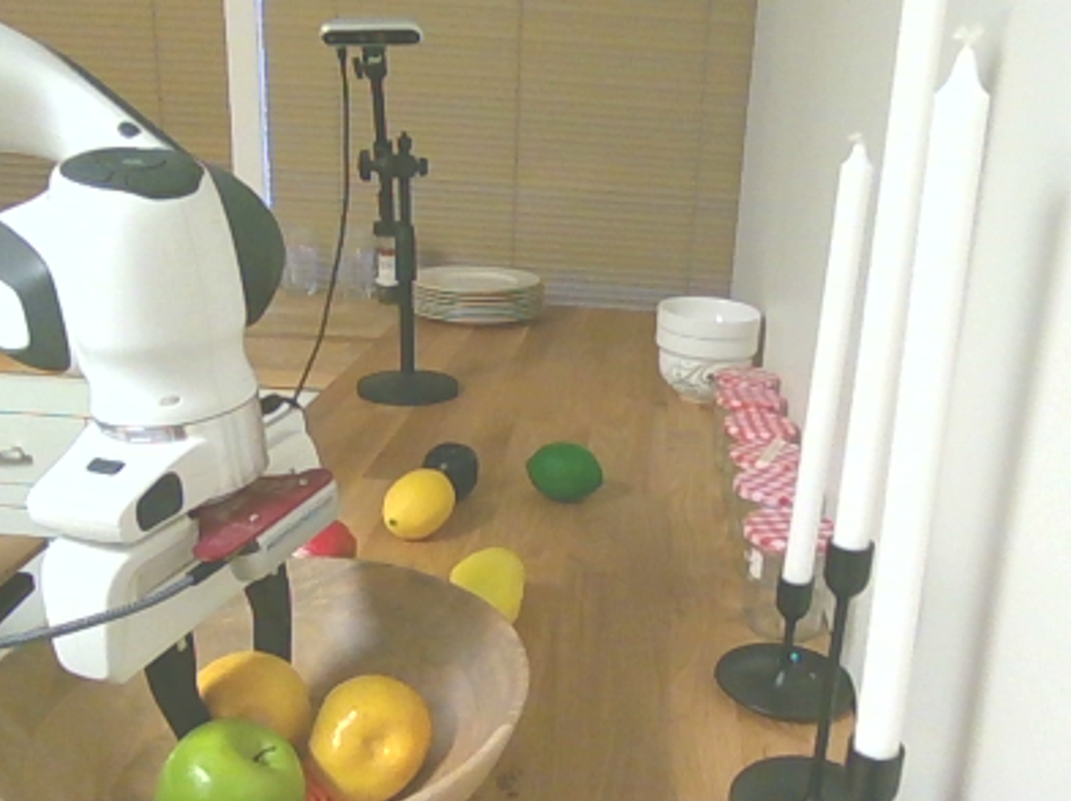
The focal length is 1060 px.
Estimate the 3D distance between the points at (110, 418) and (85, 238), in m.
0.096
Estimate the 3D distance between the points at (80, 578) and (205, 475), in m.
0.078
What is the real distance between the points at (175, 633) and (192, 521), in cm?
6.5
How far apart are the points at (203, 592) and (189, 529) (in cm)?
3.9
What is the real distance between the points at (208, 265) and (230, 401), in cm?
7.3
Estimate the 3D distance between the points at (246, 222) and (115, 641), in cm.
25.8
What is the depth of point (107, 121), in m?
0.682
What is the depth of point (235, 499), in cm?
59.4
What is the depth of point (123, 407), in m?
0.544
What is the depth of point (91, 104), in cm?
68.6
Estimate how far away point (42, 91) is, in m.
0.683
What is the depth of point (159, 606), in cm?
56.9
